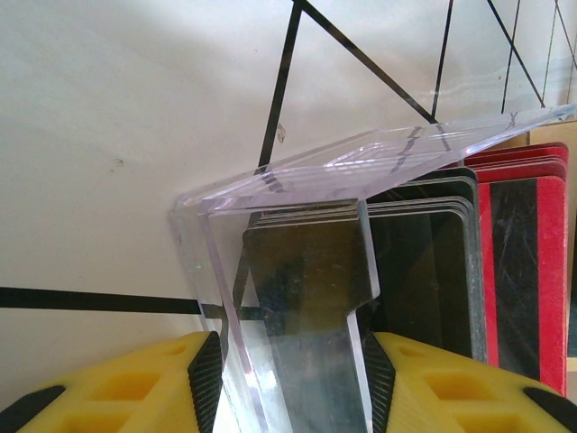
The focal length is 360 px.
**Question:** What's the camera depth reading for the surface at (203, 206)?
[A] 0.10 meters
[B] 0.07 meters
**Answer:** [A] 0.10 meters

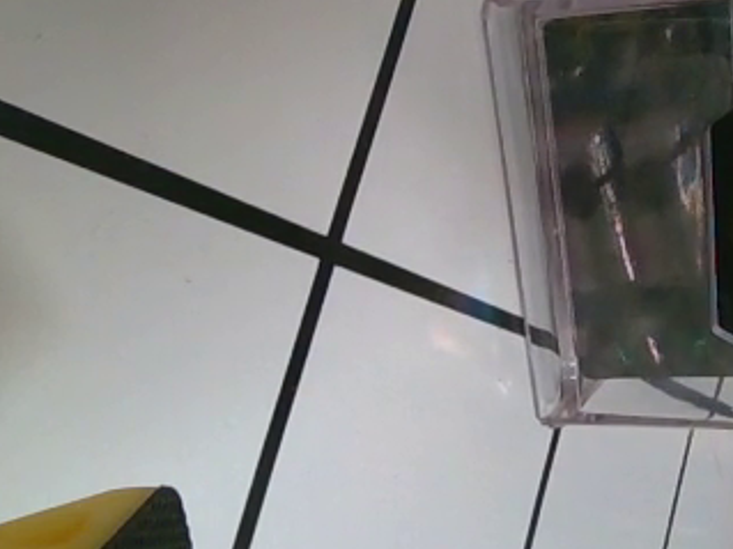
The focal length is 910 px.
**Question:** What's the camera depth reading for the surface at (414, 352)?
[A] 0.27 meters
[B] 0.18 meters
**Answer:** [B] 0.18 meters

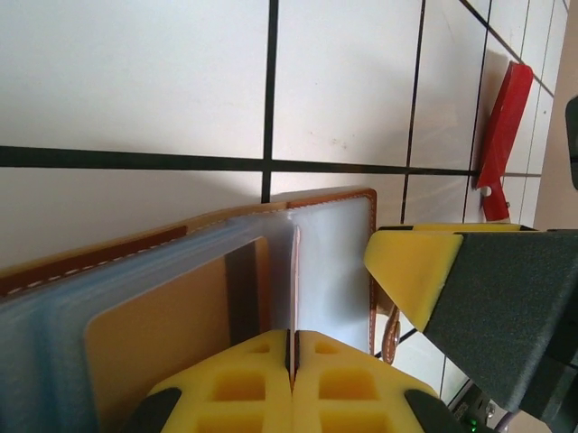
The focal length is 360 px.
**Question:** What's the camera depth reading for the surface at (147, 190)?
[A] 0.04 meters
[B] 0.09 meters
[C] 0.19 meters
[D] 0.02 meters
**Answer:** [B] 0.09 meters

